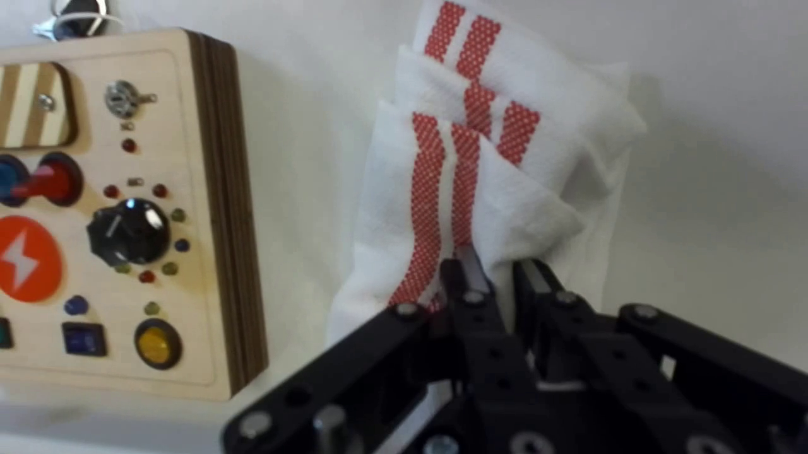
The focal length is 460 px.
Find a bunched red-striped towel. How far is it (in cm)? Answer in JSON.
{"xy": [435, 183], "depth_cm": 15.5}
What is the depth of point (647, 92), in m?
0.17
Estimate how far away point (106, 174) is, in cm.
19.3
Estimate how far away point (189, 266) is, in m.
0.19
